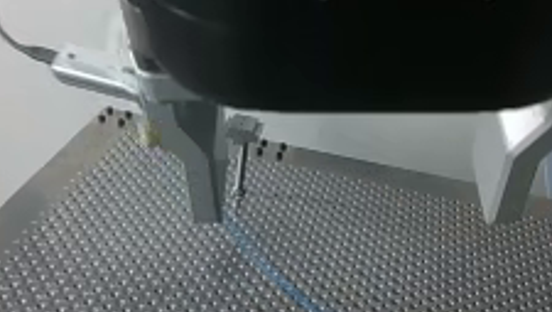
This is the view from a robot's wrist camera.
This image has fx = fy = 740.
What's the spatial distance between the spot at (214, 232) and the spot at (94, 42), in cm? Tell me briefly. Best guess: 87.0cm.
Is it the case that the spot at (428, 266) lies farther from the camera than the spot at (40, 160)? Reply YES or NO. NO
Find the distance between the spot at (214, 232) and the camera. Give it in cm. Tell me briefly. It's 89.7cm away.
Which of these is closer to the viewer: the spot at (94, 42) or the spot at (344, 266)? Tell me briefly. The spot at (344, 266) is the nearer one.
What's the distance from my viewpoint to the spot at (283, 173), in cm? Tell me briefly. 104.0cm or so.
